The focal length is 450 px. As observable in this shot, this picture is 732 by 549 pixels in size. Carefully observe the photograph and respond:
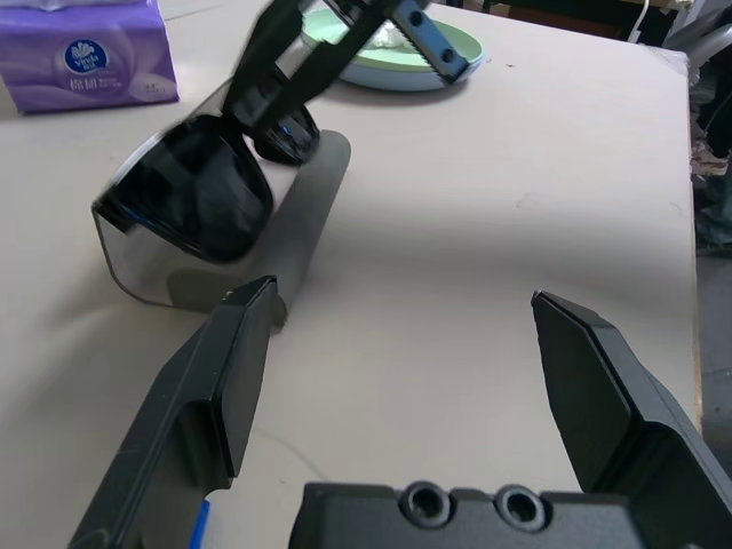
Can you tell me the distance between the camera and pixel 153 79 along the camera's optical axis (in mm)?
356

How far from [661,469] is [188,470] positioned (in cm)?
8.1

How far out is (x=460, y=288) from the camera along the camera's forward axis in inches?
9.35

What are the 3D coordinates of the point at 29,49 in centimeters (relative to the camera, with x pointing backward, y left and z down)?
(-31.3, 23.5, -15.9)

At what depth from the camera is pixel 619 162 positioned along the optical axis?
1.130 feet

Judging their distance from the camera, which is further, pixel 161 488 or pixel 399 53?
pixel 399 53

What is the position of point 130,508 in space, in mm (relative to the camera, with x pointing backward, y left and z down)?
(-61, 32, 32)

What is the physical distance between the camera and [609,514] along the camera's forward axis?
5.7 cm

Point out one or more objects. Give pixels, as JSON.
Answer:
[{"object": "grey glasses case", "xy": [300, 195]}]

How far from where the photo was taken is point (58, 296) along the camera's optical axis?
0.715 ft

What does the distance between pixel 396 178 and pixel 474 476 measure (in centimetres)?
19.8

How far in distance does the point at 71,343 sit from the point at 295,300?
0.102 meters

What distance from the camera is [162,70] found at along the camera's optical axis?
0.354 meters

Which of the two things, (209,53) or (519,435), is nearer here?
(519,435)

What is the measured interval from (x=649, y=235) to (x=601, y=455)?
0.245 metres

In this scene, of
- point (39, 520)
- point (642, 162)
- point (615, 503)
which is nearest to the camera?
point (615, 503)

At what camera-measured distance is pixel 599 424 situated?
3.38 inches

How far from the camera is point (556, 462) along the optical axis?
0.175 m
